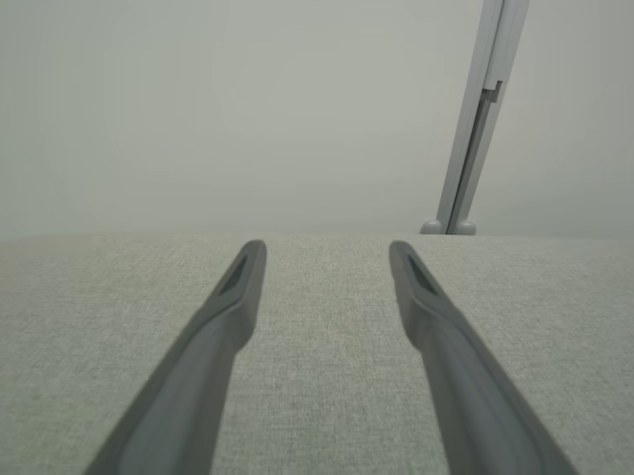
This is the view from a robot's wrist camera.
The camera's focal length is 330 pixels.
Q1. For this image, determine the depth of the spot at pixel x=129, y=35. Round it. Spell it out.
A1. Fifty centimetres.

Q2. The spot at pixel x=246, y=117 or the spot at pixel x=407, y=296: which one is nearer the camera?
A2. The spot at pixel x=407, y=296.

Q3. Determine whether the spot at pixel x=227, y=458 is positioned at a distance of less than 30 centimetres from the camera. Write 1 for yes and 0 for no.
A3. 1

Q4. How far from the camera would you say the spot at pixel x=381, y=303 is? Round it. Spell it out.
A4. Twenty-four centimetres.

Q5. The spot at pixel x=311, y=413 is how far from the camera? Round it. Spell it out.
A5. Sixteen centimetres.

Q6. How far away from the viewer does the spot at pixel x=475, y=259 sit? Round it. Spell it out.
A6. Twenty-nine centimetres.

